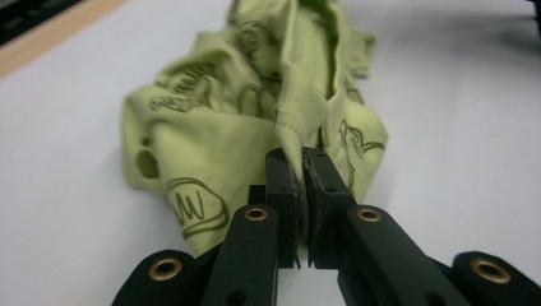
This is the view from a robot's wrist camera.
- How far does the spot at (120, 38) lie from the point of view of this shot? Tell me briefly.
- Around 0.319 meters.
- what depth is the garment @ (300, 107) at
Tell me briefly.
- Around 0.107 meters.
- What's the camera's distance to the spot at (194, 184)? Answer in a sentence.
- That's 0.143 meters.
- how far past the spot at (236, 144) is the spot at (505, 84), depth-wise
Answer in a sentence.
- The spot at (505, 84) sits 0.124 meters further back.
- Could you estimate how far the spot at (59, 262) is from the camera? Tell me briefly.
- 0.173 meters.
